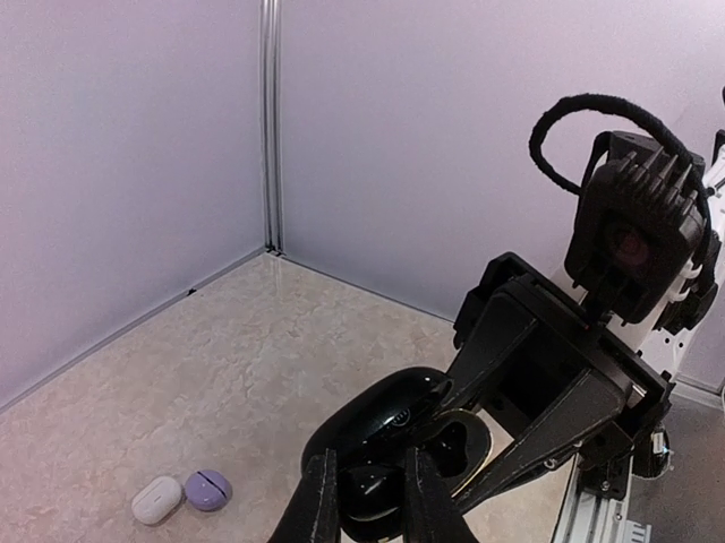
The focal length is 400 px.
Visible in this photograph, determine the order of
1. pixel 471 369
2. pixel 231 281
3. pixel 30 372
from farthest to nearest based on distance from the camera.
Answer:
pixel 231 281
pixel 30 372
pixel 471 369

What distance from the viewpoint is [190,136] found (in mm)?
656

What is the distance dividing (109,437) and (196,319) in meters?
0.274

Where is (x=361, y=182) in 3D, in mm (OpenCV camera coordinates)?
(-3, -174, 764)

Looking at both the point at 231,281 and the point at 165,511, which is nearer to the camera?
the point at 165,511

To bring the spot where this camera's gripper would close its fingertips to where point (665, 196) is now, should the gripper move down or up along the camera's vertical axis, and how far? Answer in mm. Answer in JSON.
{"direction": "up", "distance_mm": 70}

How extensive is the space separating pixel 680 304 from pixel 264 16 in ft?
2.710

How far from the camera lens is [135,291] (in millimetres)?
650

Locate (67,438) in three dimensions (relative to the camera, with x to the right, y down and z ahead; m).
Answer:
(-0.404, 0.226, 0.408)

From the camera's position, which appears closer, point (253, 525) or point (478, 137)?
point (253, 525)

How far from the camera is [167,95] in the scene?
1.901ft

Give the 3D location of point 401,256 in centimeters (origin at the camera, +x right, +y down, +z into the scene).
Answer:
(7.4, -3.2, 78.4)

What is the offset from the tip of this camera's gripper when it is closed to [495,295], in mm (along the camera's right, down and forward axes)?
(51, -41, 58)

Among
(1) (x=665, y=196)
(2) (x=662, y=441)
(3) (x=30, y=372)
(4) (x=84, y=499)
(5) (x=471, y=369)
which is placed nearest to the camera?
(1) (x=665, y=196)

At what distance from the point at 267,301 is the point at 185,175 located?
28.1 cm

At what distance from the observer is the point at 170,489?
364 millimetres

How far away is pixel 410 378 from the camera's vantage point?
118 mm

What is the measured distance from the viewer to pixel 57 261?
497 millimetres

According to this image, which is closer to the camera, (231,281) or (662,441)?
(662,441)

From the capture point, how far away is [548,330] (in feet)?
0.463

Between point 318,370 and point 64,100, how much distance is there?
55.8cm

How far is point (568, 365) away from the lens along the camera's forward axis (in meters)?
0.136

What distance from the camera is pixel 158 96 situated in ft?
1.851

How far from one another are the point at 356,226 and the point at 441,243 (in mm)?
186

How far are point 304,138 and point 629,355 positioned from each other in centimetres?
76.0

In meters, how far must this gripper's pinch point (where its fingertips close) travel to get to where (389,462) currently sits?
0.016

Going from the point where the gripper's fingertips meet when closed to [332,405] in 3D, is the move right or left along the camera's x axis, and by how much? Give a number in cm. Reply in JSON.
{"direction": "left", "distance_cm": 4.3}
